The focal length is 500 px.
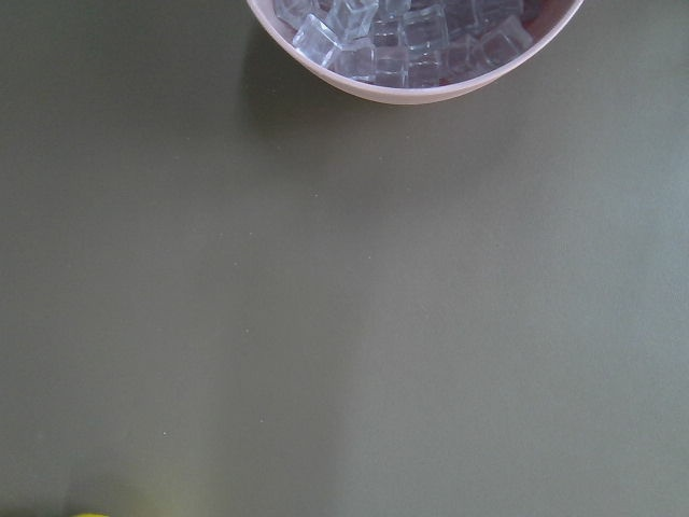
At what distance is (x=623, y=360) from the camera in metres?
0.33

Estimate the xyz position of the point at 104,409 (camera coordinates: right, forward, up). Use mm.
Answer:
(-175, 361, -111)

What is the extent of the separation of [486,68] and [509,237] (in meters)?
0.12

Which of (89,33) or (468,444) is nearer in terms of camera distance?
(468,444)

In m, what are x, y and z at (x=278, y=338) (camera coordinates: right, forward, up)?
(-0.048, 0.352, -0.058)

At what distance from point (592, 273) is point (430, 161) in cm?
13.3

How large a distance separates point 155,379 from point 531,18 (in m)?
0.34

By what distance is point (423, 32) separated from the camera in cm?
29.8

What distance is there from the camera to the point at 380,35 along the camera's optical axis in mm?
300

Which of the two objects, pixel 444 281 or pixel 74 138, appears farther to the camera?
pixel 74 138

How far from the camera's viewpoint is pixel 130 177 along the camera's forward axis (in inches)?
14.29

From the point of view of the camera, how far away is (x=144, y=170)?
1.188 feet

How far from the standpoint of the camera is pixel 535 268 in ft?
1.11

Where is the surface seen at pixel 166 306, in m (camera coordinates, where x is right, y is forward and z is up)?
(-0.129, 0.359, -0.036)

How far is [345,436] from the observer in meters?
0.35

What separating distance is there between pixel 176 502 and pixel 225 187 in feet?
0.75

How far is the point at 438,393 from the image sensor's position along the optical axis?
34.2cm

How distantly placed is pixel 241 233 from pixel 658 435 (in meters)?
0.31

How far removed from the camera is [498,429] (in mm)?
338

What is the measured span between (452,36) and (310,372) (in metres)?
0.24

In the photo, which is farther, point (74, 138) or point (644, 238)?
point (74, 138)
